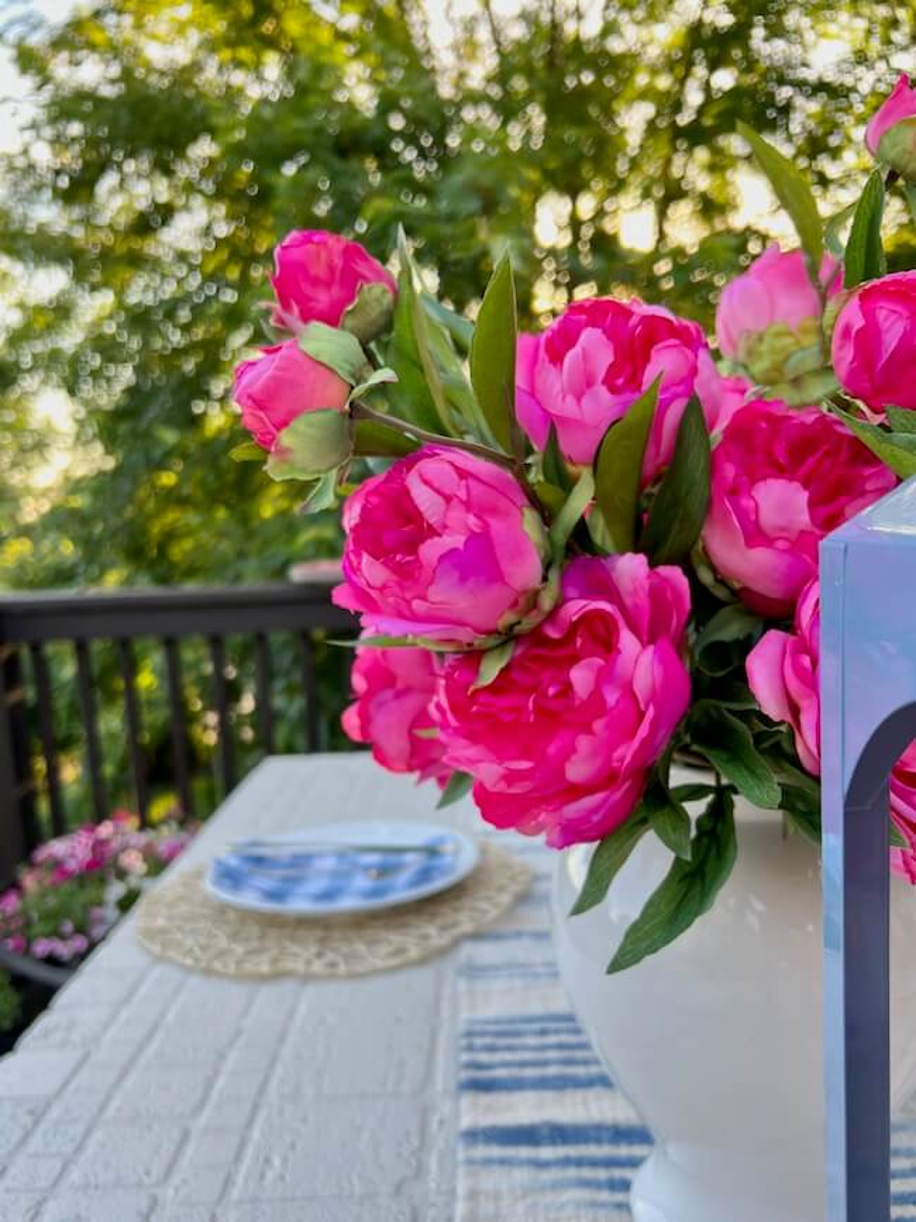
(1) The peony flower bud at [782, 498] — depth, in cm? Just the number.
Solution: 87.5
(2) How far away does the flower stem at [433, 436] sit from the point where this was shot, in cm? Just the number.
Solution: 89.5
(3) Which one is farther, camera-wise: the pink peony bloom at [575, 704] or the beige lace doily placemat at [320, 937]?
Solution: beige lace doily placemat
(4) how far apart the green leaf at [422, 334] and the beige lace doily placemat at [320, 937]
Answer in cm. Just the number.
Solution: 68.4
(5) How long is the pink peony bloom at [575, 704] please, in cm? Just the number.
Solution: 15.1
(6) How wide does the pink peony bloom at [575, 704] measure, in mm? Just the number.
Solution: 107
